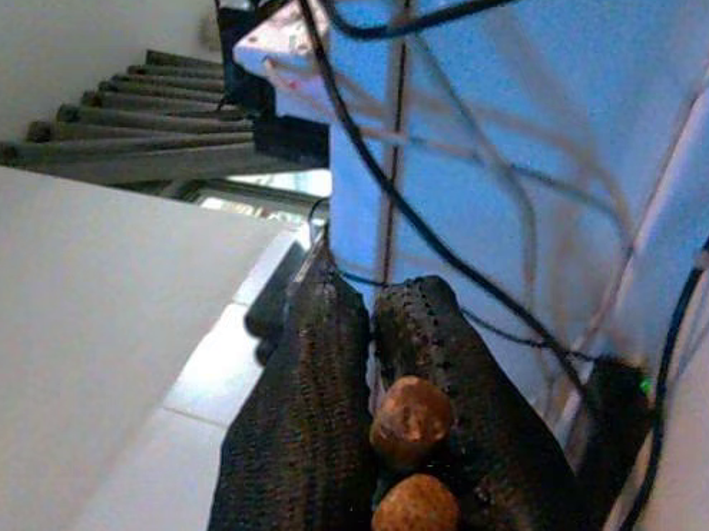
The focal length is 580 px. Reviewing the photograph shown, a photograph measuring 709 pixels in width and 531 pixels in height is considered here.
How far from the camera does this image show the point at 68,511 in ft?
2.754

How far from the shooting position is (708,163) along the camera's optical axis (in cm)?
31.4

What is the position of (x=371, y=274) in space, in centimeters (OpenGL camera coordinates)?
(1.2, -0.6, -42.6)

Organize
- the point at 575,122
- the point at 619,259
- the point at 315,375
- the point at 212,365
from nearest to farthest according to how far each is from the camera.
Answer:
the point at 315,375, the point at 575,122, the point at 619,259, the point at 212,365

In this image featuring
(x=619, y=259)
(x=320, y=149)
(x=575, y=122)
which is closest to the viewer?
(x=575, y=122)

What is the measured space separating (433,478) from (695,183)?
32.5cm

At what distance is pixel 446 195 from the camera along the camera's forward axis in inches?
15.12

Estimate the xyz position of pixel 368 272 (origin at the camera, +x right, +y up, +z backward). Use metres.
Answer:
(0.010, -0.005, -0.425)

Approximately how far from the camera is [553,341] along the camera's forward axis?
13.47 inches

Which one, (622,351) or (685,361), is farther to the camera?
(622,351)

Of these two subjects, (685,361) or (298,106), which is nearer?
(685,361)

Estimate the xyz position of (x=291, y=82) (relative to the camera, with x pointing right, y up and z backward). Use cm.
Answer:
(-3.9, 11.1, -34.2)

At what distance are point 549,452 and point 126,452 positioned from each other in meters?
0.962

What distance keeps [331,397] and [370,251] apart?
1.146ft

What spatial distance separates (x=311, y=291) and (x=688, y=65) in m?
0.301

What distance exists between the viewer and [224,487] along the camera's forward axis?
6.1cm

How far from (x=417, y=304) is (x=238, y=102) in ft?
1.246

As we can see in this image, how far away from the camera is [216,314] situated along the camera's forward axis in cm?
107.7

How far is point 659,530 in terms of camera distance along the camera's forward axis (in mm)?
339

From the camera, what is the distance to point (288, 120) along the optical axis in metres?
0.431

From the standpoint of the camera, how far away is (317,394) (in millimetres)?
66

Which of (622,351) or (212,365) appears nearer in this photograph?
(622,351)
